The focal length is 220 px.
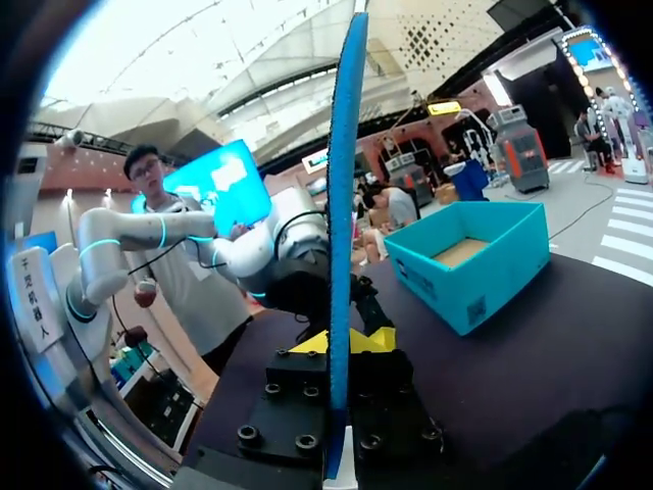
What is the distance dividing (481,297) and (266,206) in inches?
55.41

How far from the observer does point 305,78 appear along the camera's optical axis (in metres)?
4.387

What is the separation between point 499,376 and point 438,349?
132 mm

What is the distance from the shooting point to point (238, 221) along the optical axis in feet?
4.444

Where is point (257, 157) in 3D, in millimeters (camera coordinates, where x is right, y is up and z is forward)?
(-2696, 3038, 6152)

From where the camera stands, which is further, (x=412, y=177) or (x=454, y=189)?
(x=412, y=177)

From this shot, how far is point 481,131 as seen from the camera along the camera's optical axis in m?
3.729

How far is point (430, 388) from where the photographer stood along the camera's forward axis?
10.18 inches

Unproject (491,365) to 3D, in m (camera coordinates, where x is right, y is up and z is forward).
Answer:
(0.226, -0.172, 0.229)

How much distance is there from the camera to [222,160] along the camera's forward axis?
1273mm

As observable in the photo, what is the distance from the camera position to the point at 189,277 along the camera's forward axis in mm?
726

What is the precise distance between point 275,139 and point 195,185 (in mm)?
5597

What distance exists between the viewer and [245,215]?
1.373m

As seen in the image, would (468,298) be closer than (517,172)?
Yes

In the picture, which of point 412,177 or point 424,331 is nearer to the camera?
point 424,331

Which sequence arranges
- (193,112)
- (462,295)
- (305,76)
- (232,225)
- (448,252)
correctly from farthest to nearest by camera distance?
1. (305,76)
2. (193,112)
3. (232,225)
4. (448,252)
5. (462,295)

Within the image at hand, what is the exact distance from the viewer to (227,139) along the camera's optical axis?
190.49 inches

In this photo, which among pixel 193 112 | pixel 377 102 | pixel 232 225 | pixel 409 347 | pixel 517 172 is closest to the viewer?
pixel 409 347

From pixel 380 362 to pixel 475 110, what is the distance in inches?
277.39

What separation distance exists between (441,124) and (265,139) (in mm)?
5372

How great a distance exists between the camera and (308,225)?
33.2 centimetres

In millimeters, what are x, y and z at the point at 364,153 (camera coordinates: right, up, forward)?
(789, 3193, 6504)

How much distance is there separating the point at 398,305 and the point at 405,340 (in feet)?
0.456
